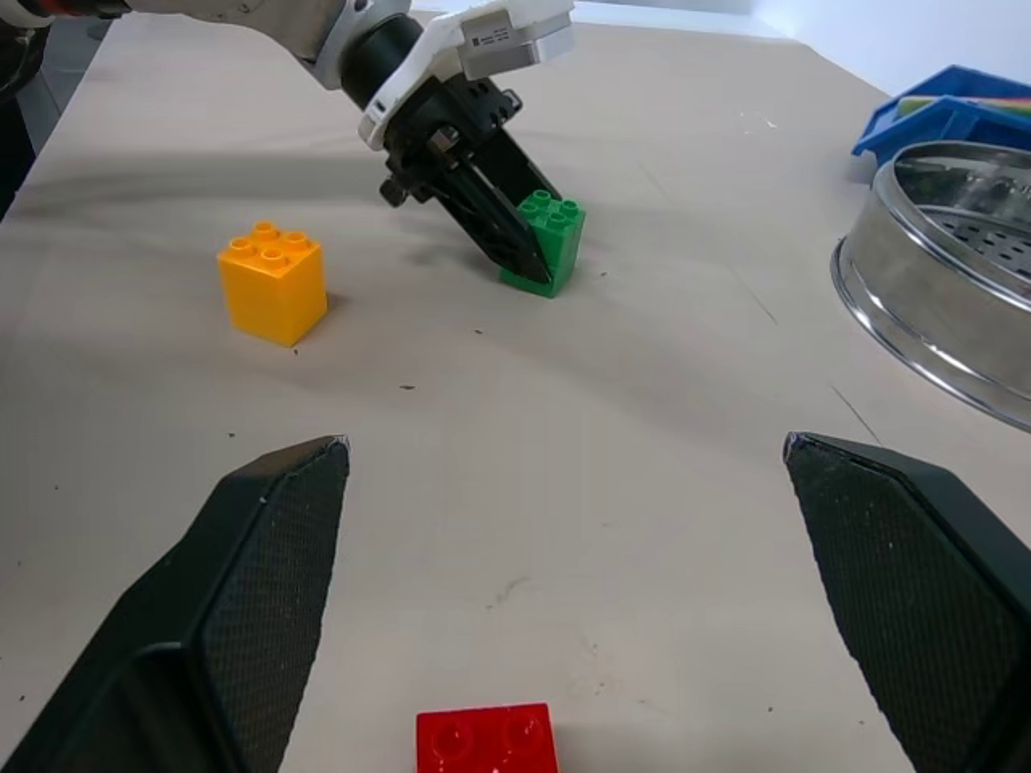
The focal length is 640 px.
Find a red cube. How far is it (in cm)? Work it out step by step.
Location: (487, 739)
Edges: (416, 737), (553, 737)
Size in pixels = 553 - 416 = 137 px
True size: about 3.1 cm
Distance from the camera = focal length * true size / size in pixels = 640 * 3.1 / 137 = 14.5 cm
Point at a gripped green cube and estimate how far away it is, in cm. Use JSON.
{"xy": [550, 240], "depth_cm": 31.0}
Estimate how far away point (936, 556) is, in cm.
6.8
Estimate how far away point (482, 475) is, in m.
0.234
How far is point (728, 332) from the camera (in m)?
0.322
